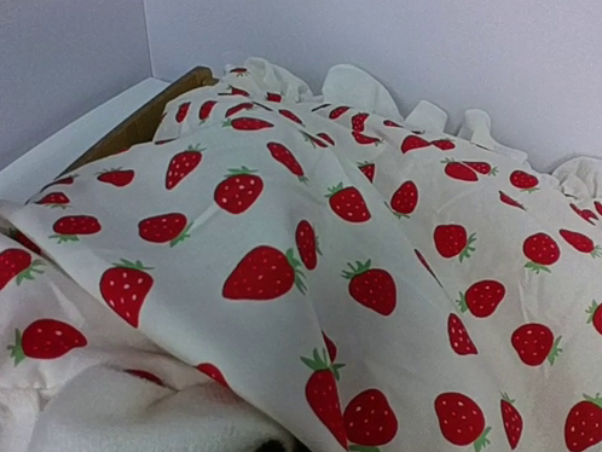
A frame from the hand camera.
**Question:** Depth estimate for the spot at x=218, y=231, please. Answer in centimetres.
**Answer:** ~11.1 cm.

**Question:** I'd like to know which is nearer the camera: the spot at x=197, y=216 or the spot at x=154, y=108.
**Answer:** The spot at x=197, y=216.

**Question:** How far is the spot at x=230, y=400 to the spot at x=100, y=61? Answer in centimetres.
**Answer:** ~59.6 cm.

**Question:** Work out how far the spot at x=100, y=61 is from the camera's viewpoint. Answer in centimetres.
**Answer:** ~52.8 cm.

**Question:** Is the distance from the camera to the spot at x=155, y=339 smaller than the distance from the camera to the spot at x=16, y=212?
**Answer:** Yes.

